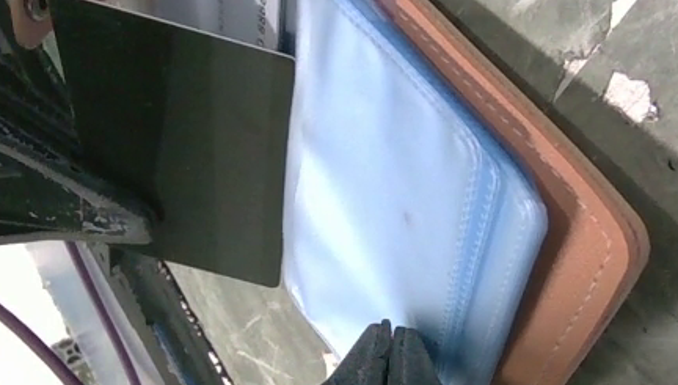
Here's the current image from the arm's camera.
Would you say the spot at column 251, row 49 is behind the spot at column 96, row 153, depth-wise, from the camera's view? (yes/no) No
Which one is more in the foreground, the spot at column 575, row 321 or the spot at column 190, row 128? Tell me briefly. The spot at column 575, row 321, I think.
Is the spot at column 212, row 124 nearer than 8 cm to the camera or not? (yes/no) No
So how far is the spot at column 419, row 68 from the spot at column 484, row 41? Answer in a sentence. My estimate is 1.1 cm.
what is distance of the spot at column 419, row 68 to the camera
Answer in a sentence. I'd estimate 11.2 cm.
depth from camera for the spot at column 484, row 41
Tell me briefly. 10.9 cm or so.
